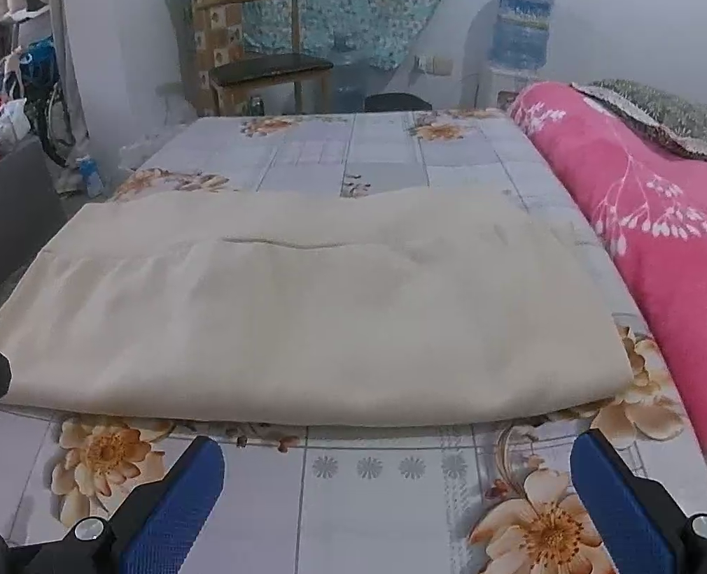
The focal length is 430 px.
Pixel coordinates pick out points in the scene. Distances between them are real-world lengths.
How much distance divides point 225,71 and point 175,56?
23.84 inches

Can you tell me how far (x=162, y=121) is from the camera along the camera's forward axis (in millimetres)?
1728

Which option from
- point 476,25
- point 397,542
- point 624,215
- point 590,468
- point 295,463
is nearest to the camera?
point 590,468

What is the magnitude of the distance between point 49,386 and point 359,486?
0.755ft

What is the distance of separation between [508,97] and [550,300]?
1.716m

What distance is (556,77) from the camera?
5.641 ft

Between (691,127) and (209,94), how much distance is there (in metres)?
1.845

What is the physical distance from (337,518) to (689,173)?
2.155ft

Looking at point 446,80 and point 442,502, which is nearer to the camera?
point 442,502

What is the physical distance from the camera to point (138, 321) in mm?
285

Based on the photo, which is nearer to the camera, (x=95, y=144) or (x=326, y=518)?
(x=326, y=518)

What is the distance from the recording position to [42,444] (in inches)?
9.29

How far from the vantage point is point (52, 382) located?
252 millimetres

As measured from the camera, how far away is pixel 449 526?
0.199 m

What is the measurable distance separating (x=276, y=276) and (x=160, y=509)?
23.7 cm

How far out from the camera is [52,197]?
125.9 cm

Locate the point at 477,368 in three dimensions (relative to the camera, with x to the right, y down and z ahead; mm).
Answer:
(74, 48, 246)

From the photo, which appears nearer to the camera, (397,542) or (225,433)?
(397,542)

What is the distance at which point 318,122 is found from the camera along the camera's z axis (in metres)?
0.683

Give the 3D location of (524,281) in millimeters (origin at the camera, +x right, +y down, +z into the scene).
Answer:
(122, -5, 293)

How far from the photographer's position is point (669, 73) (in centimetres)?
153.9

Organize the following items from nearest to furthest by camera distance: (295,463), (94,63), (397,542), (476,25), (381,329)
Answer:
(397,542) → (295,463) → (381,329) → (94,63) → (476,25)

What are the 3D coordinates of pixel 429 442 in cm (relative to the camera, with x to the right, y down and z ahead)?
(4.4, 9.2, 24.0)
